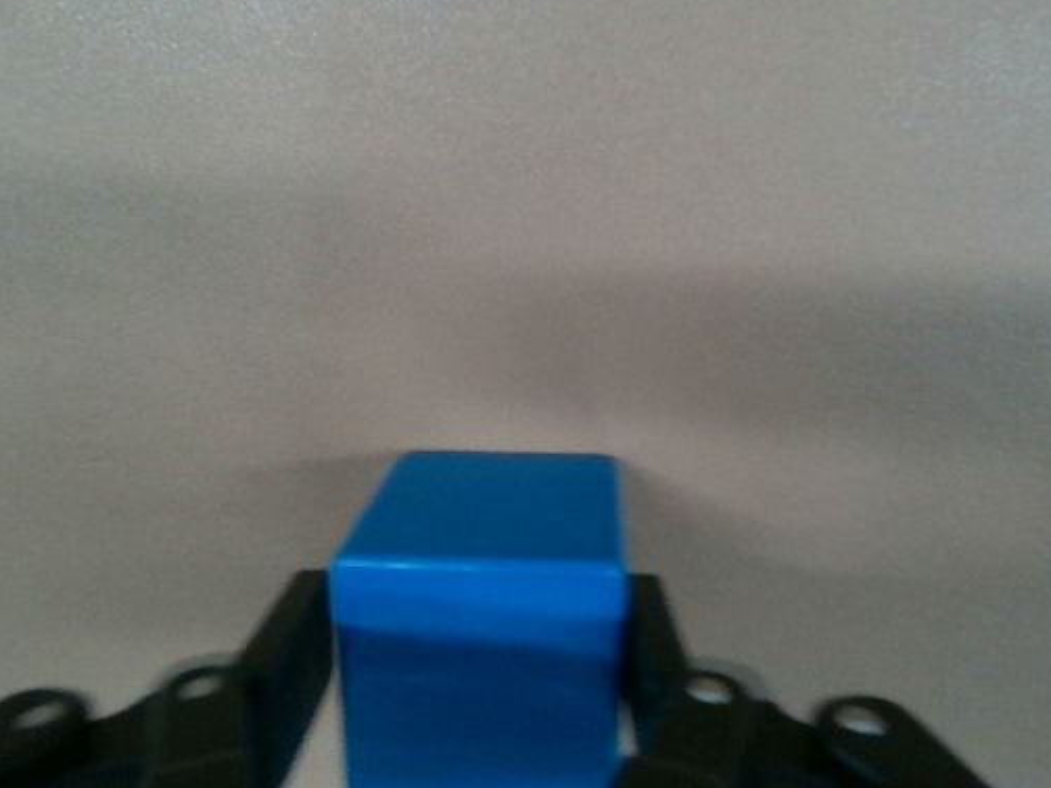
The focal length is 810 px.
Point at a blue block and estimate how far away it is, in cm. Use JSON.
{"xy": [479, 644], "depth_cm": 13.3}
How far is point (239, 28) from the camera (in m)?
0.161
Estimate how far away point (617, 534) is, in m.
0.142
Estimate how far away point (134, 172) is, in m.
0.169
